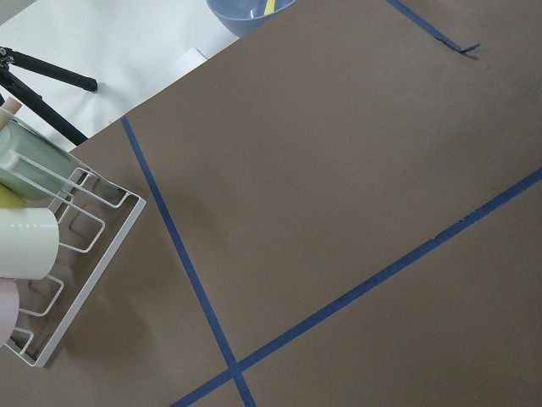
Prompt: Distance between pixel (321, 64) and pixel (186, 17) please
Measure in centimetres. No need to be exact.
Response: 42 cm

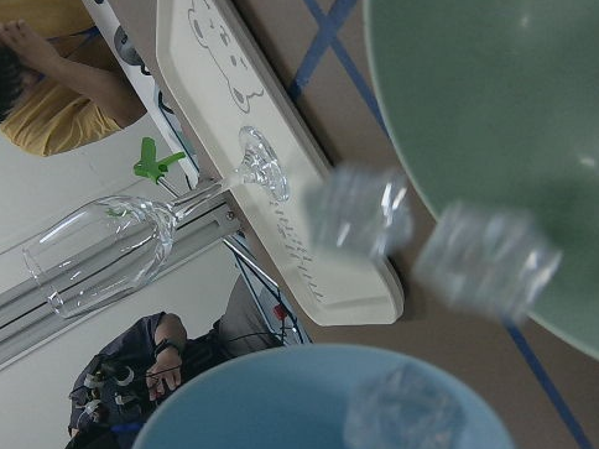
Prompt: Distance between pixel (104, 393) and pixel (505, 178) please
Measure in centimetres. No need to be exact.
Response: 123 cm

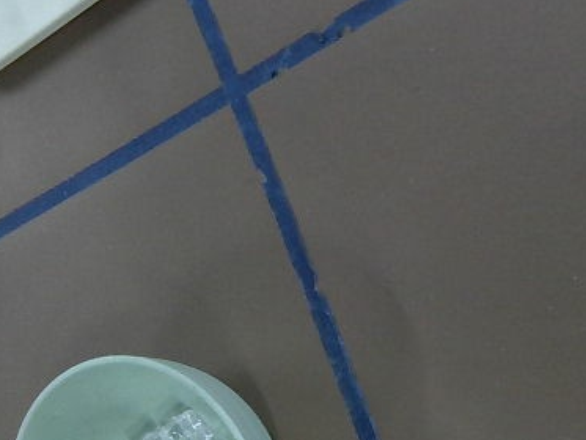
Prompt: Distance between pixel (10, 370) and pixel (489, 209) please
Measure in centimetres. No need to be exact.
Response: 28 cm

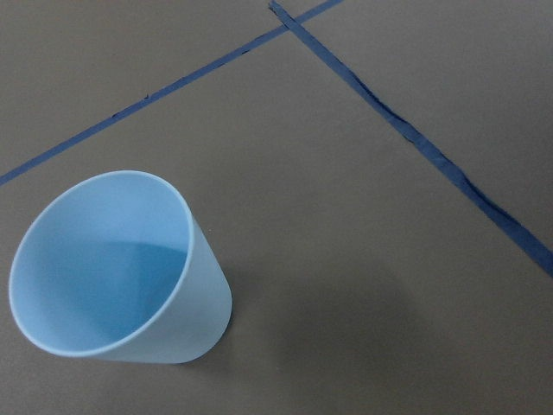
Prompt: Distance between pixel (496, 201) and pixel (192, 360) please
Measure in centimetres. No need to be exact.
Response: 18 cm

